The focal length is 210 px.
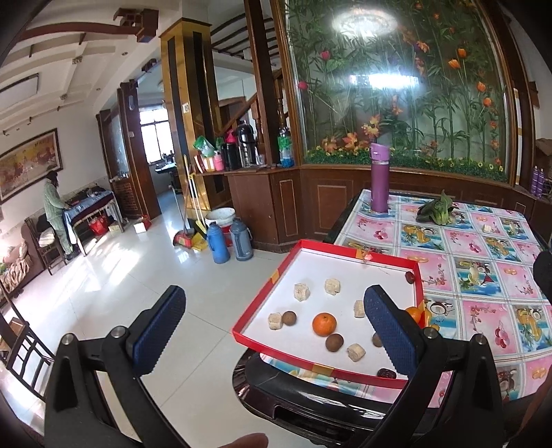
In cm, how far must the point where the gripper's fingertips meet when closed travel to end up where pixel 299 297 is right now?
22.6

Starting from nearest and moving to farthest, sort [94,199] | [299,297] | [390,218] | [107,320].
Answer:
[299,297]
[390,218]
[107,320]
[94,199]

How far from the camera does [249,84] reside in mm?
4507

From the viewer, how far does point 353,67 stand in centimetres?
110.3

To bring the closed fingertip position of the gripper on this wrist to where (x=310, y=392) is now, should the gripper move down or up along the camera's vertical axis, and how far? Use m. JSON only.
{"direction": "down", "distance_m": 0.170}

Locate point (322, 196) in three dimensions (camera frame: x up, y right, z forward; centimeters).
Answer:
(24.1, 38.1, 161.4)

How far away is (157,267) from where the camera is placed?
6.114ft

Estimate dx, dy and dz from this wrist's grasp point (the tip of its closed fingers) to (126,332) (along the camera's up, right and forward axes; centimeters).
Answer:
(-0.6, -5.6, -7.1)

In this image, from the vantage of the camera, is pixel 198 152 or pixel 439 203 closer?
pixel 439 203

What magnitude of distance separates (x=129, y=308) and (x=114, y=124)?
11.971 feet

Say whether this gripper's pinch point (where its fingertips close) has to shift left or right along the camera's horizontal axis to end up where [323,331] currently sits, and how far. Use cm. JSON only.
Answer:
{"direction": "right", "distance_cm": 6.8}

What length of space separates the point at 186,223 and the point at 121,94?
101.61 inches

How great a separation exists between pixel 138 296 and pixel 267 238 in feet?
4.139

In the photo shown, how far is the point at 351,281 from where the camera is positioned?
0.371 m

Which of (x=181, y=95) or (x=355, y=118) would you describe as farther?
(x=181, y=95)

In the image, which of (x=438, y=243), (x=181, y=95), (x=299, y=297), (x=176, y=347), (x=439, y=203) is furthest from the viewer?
(x=181, y=95)

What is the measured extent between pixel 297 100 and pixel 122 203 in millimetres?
3736

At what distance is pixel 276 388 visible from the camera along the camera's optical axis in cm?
21.2

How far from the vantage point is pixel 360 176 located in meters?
1.392

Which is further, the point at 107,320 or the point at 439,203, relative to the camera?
the point at 107,320

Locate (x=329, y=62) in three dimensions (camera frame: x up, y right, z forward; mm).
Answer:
(1207, 407, 1163)

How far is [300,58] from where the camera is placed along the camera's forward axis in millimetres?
1245

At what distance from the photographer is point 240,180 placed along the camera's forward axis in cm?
170.7

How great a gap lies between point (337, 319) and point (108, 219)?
4197 mm

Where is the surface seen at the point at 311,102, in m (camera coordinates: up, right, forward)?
(0.954, 0.283, 1.398)

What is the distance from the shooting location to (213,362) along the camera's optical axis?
95.6 centimetres

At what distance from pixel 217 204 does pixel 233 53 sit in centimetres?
353.9
